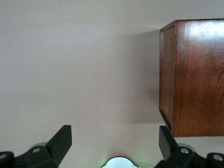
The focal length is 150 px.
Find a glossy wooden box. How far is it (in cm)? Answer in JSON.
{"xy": [216, 29], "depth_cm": 39.3}
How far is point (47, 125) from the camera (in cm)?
68.7
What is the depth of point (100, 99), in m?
0.657
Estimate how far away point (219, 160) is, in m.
0.093
